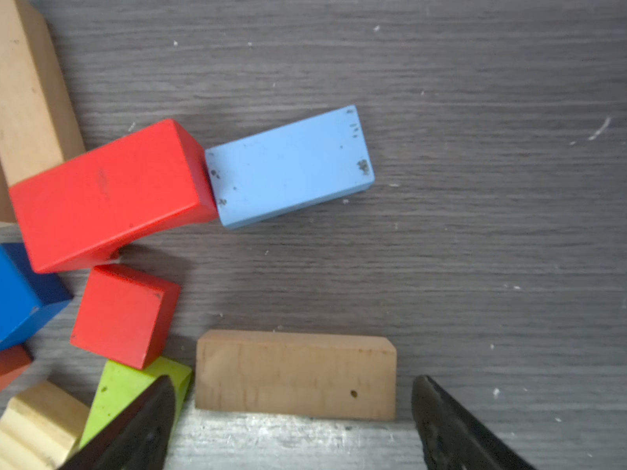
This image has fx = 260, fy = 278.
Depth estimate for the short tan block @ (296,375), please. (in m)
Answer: roughly 0.095 m
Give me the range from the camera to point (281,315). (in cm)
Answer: roughly 11.2 cm
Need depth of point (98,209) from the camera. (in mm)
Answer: roughly 83 mm
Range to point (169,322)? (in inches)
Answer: roughly 4.3 in
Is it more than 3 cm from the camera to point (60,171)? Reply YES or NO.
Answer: YES
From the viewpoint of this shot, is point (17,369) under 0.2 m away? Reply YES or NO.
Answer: YES
